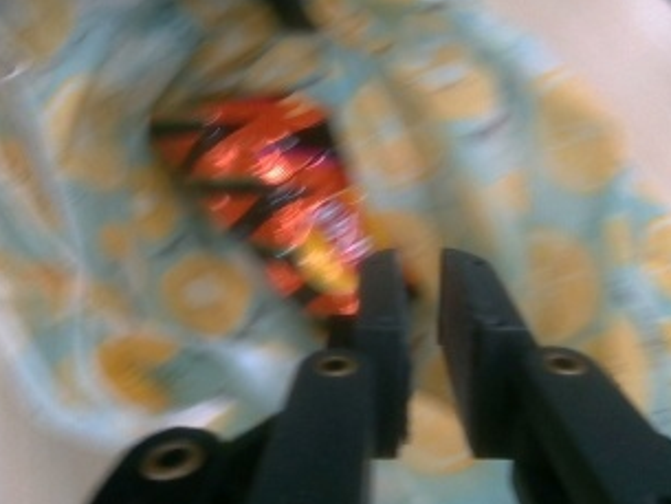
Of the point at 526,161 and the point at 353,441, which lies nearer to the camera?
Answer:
the point at 353,441
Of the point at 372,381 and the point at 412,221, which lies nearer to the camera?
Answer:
the point at 372,381
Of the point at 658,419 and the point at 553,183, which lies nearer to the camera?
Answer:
the point at 658,419
